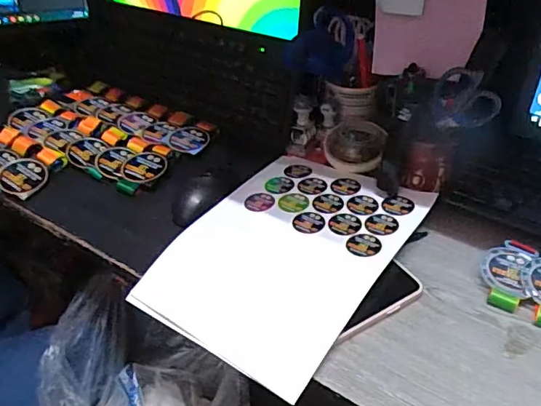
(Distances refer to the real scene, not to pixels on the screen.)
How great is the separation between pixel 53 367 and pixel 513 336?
0.52 m

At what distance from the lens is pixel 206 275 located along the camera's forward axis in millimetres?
524

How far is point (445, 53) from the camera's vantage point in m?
0.59

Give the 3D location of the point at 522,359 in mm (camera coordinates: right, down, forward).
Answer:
(230, 143, 448)

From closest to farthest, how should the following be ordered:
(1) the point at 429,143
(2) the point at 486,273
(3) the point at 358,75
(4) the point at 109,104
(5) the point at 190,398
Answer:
(2) the point at 486,273, (1) the point at 429,143, (3) the point at 358,75, (5) the point at 190,398, (4) the point at 109,104

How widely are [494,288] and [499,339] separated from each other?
0.05 m

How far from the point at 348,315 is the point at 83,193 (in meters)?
0.39

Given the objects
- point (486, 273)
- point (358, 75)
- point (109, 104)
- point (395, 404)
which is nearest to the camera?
point (395, 404)

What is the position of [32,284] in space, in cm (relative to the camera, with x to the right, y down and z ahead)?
(-46.3, 15.9, 95.3)

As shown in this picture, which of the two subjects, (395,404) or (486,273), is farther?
(486,273)

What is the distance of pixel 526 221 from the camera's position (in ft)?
1.88

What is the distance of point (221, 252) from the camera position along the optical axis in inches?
21.33

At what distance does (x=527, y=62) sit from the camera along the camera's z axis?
0.56m

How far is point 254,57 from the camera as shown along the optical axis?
72.5cm

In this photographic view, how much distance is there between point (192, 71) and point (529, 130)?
493 millimetres

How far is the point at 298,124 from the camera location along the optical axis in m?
0.69

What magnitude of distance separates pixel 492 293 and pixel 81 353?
54.5cm

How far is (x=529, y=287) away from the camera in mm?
490

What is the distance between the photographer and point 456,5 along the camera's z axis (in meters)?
0.57

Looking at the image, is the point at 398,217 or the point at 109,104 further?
the point at 109,104

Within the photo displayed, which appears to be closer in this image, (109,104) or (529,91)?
(529,91)

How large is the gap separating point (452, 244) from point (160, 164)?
1.287 ft

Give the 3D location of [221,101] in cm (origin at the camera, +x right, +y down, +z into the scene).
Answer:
(-7.7, -16.0, 77.1)
